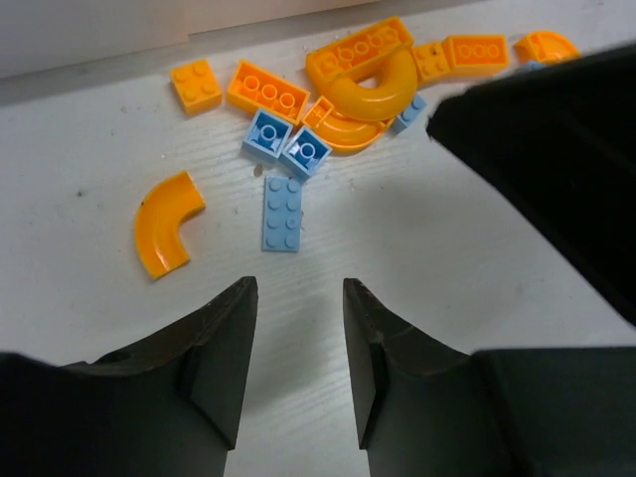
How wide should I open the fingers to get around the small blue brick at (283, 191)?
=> 1.6 centimeters.
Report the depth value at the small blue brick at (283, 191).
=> 16.8 centimeters.
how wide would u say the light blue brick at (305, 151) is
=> 1.6 centimeters.
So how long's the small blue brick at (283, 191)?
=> 3.2 centimeters.
